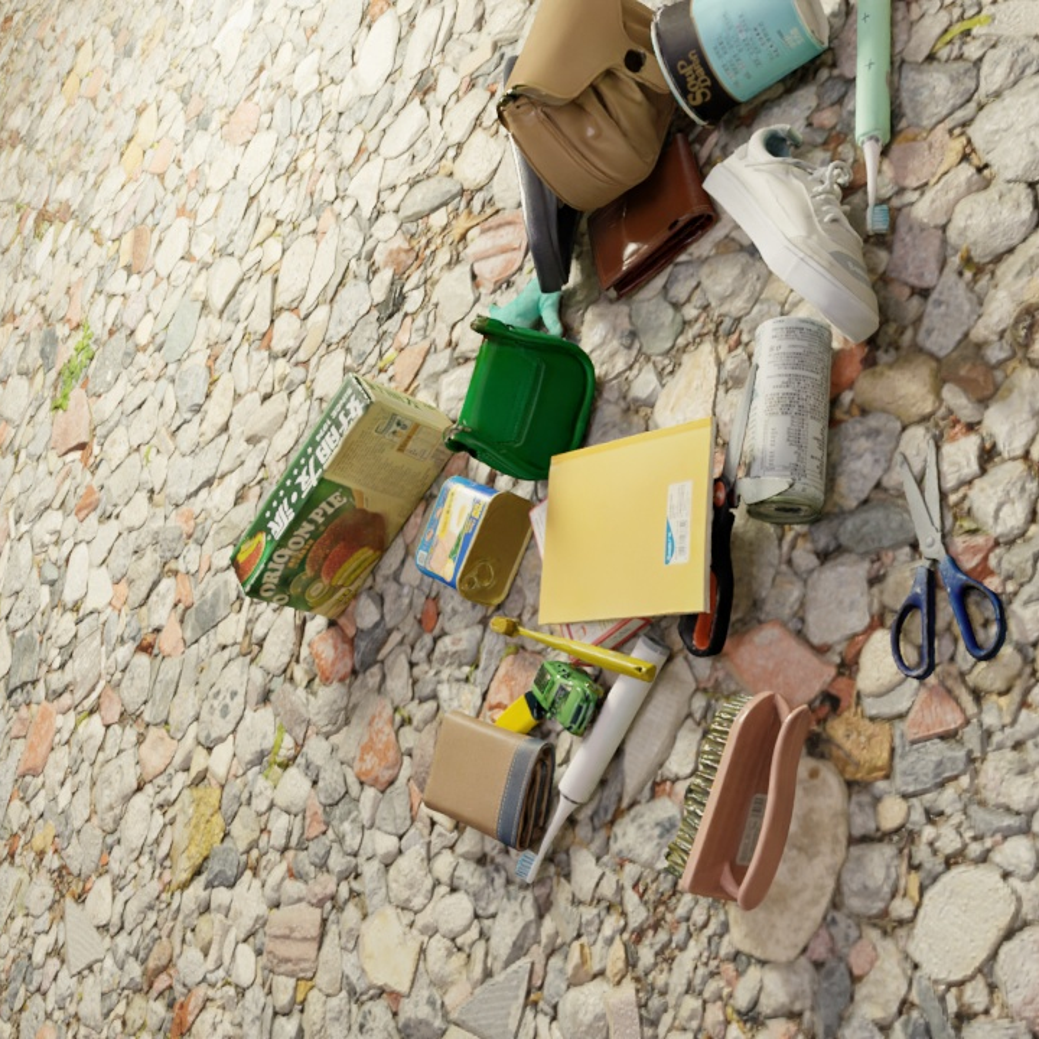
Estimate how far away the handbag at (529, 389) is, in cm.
114.8
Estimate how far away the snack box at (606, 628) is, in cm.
109.7
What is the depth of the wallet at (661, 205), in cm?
116.6
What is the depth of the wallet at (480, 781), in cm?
109.0
